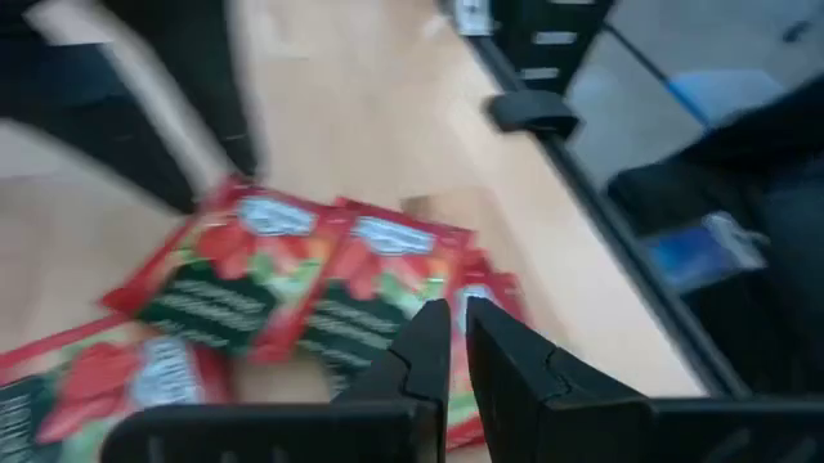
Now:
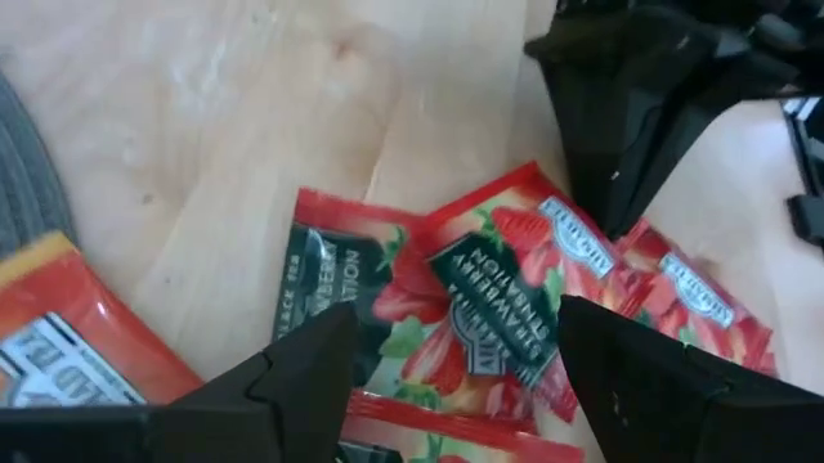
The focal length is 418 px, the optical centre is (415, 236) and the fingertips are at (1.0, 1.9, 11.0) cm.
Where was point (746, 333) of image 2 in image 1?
[454, 247]
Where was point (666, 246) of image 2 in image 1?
[360, 212]
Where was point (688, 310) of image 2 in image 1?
[384, 257]
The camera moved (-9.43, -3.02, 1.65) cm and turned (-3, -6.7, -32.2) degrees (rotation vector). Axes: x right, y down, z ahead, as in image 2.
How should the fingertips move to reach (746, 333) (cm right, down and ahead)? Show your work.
In image 1: (454, 247)
Lens distortion: small
With the camera's turn undone = (454, 247) rotated by (3, 6.7, 32.2) degrees = (495, 259)
Shift in x = 495 - 746 = -251 px
Pixels from centre = 495 - 415 = 80 px
Depth = (focal length * move right - pixels from centre * move ahead) / shift = (418 * (-9.43) - 80 * 1.65) / (-251) = (-3941.74 - 132) / (-251) = -4073.74 / (-251) = 16.2 cm
Right of the camera: about 13.0 cm
Down from the camera: about 3.8 cm
From the fingertips = (right, down, depth) - fingertips = (13.0, 3.8, 16.2) - (1.0, 1.9, 11.0) = (12.0, 1.9, 5.2) cm
Would closing now pinch that exact spot? no
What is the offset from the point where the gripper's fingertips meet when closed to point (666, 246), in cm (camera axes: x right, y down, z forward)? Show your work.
In image 1: (360, 212)
Lens distortion: small
With the camera's turn undone = (360, 212) rotated by (3, 6.7, 32.2) degrees = (434, 179)
Shift in x = 434 - 666 = -232 px
Pixels from centre = 434 - 415 = 19 px
Depth = (focal length * move right - pixels from centre * move ahead) / shift = (418 * (-9.43) - 19 * 1.65) / (-232) = (-3941.74 - 31.35) / (-232) = -3973.09 / (-232) = 17.1 cm
Right of the camera = (x - centre x) * depth / focal length = (666 - 415) * 17.1 / 418 = 10.3 cm
Down from the camera = (y - centre y) * depth / focal length = (246 - 236) * 17.1 / 418 = 0.4 cm
From the fingertips = (right, down, depth) - fingertips = (10.3, 0.4, 17.1) - (1.0, 1.9, 11.0) = (9.3, -1.5, 6.1) cm
Would closing now pinch that exact spot? no
